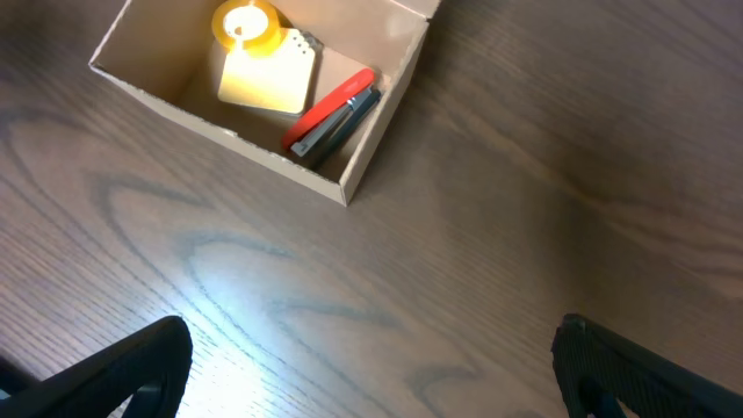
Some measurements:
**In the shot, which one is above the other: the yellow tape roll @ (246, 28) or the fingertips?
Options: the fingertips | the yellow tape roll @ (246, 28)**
the yellow tape roll @ (246, 28)

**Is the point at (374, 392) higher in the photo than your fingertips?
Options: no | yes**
no

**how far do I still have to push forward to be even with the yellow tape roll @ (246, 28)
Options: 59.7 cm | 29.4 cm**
29.4 cm

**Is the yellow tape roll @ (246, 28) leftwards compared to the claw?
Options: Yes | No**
Yes

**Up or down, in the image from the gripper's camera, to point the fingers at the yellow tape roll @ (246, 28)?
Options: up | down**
up

